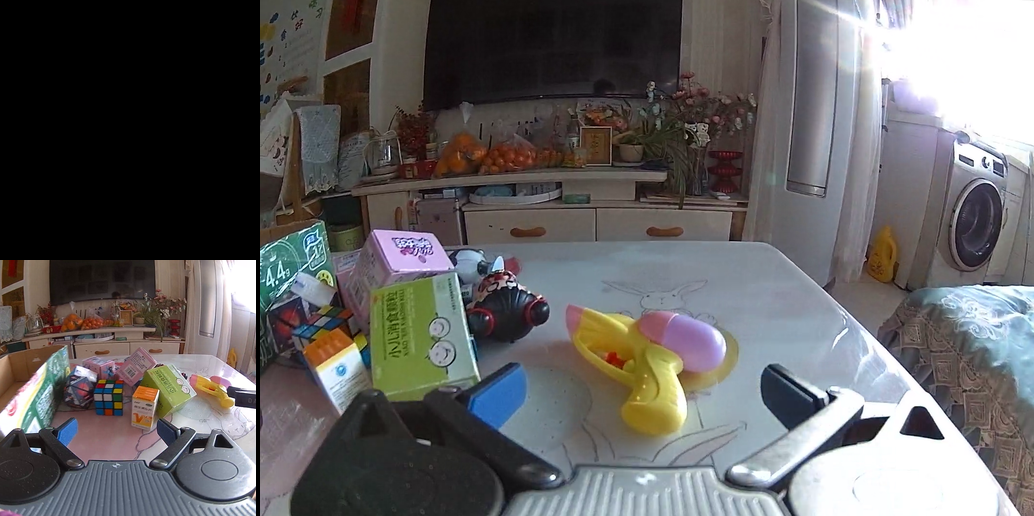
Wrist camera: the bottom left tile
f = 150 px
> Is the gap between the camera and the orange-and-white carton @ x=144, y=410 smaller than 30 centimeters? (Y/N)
Y
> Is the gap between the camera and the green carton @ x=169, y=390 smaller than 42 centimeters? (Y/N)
Y
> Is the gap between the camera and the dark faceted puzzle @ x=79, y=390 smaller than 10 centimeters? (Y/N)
N
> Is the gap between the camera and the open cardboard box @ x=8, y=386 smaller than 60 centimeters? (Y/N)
Y
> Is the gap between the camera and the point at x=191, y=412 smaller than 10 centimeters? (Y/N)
N
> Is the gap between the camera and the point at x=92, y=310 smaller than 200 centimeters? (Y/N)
Y
